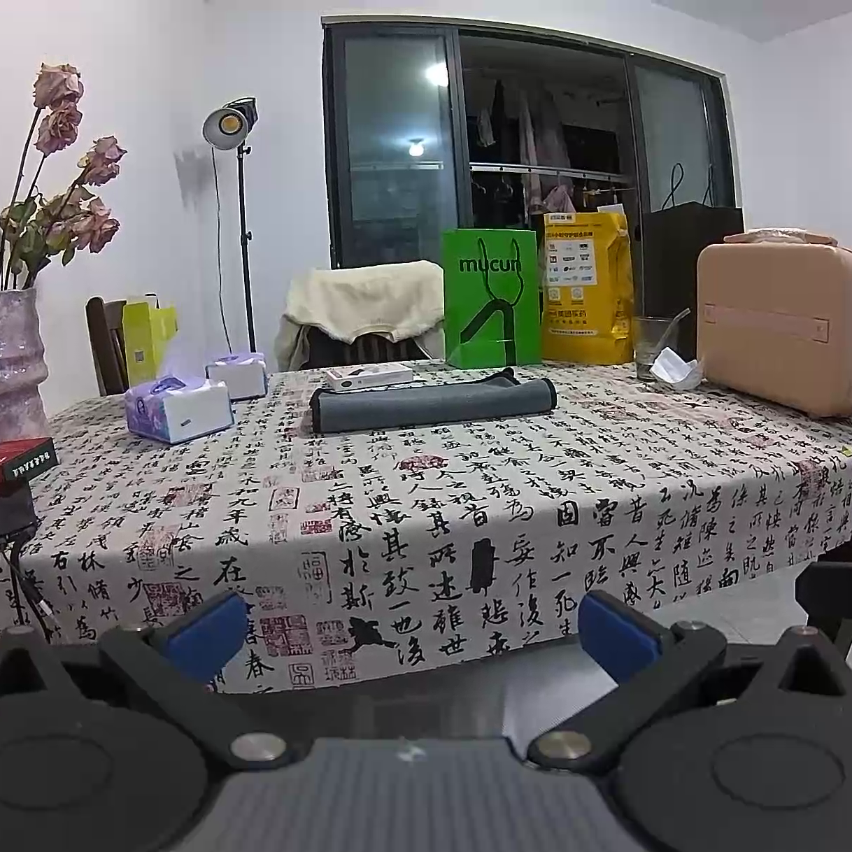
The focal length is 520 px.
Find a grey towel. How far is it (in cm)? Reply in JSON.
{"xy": [433, 406], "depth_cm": 59.8}
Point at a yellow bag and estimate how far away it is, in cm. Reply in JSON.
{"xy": [588, 294], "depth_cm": 94.6}
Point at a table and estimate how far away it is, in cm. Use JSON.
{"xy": [485, 490], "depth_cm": 40.8}
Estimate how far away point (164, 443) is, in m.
0.595
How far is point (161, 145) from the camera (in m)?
1.446
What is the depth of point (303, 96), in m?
1.914
